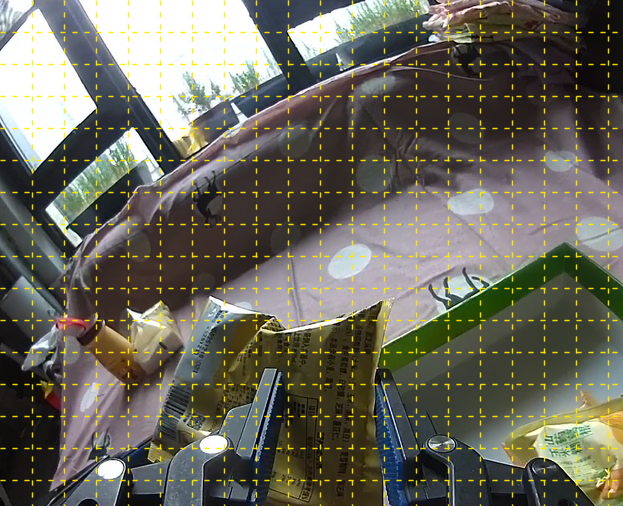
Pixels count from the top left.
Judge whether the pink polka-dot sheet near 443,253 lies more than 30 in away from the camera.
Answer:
No.
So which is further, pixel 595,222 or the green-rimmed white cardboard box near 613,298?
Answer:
Pixel 595,222.
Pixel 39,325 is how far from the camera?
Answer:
39.6 in.
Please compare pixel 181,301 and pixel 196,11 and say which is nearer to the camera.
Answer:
Pixel 181,301.
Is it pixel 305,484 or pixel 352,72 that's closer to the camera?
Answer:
Pixel 305,484.
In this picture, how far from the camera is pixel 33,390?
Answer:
40.6 in.
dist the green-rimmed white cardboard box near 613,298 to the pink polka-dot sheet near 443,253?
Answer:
9.0 in.
